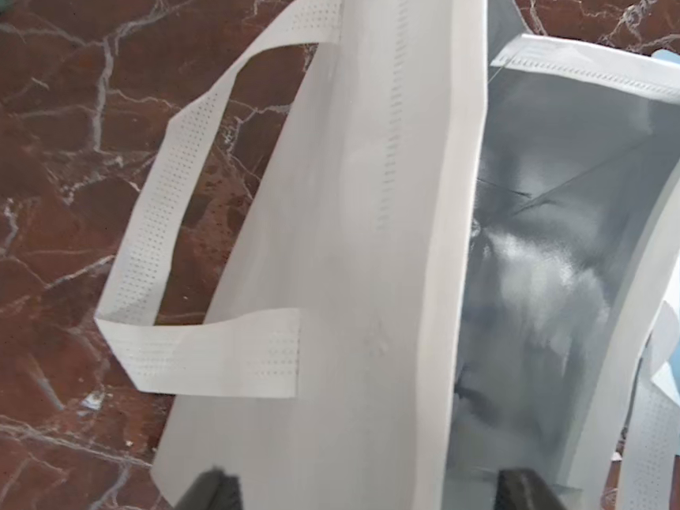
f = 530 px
(1) Pixel [216, 222] is how far from the camera?
(a) 384 mm (b) 556 mm
Solution: a
(2) For pixel [5, 49] and pixel [238, 509], whose distance to the camera is larger?
(a) pixel [238, 509] (b) pixel [5, 49]
Solution: b
(3) Which is the closer of the two, pixel [184, 425] or pixel [119, 185]?
(a) pixel [119, 185] (b) pixel [184, 425]
Solution: b
(4) does pixel [12, 159] sit further than 200 mm away from the lens
(a) Yes (b) No
Solution: a
(5) how far is pixel [216, 222] from pixel [119, 185] in real life
(a) 147 mm (b) 69 mm
Solution: b
(6) I'd like the distance from the camera to pixel [244, 163].
(a) 192 mm (b) 396 mm
Solution: b
